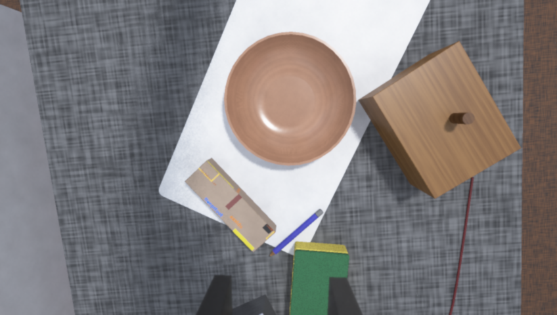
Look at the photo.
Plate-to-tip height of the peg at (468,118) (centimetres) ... 3 centimetres
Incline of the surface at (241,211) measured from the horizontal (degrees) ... 0 degrees
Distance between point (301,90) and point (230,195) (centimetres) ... 17 centimetres
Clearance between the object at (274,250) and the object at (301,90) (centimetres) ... 8 centimetres
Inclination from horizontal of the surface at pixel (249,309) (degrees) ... 90 degrees
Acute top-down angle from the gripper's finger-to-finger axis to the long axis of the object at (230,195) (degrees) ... 46 degrees
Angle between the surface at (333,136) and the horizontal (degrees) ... 57 degrees
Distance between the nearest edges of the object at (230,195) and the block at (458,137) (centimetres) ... 18 centimetres
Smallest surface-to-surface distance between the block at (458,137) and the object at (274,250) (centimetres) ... 12 centimetres
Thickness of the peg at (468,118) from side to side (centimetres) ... 1 centimetre
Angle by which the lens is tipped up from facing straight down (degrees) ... 8 degrees
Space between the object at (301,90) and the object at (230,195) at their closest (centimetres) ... 5 centimetres
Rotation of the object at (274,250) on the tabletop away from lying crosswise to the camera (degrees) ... 43 degrees
